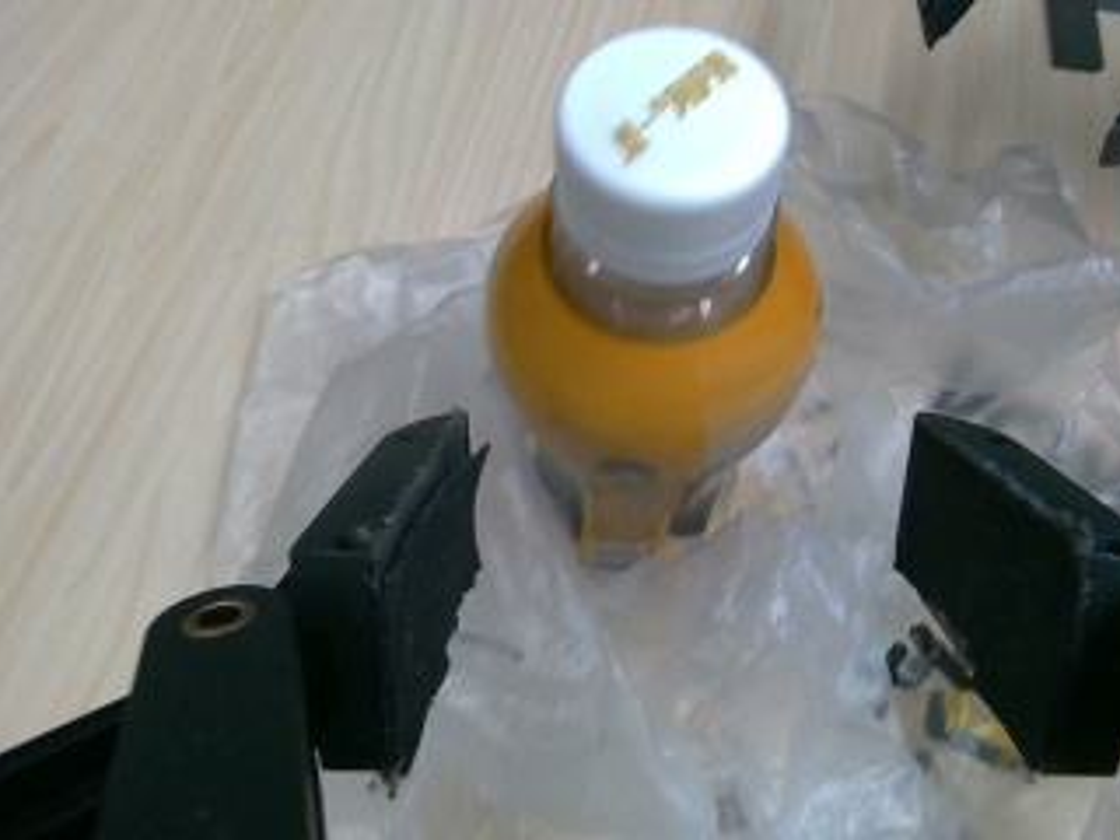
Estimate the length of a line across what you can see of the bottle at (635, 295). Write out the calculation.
Real size ≈ 5.3 cm
Edge pixels: (488, 320), (809, 267)
Apparent size = √((809 − 488)² + (320 − 267)²) = 325 px
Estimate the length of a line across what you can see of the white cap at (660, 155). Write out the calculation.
Real size ≈ 2.7 cm
Edge pixels: (559, 151), (783, 162)
Apparent size = √((783 − 559)² + (162 − 151)²) = 224 px
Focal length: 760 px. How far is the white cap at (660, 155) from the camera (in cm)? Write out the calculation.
Distance from the camera = focal length × real size ÷ apparent size = 760 × 2.7 ÷ 224 = 9.2 cm
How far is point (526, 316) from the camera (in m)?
0.12
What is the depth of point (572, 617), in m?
0.16
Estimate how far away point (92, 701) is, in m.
0.22
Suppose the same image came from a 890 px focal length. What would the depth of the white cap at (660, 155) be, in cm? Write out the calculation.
Distance from the camera = focal length × real size ÷ apparent size = 890 × 2.7 ÷ 224 = 10.7 cm
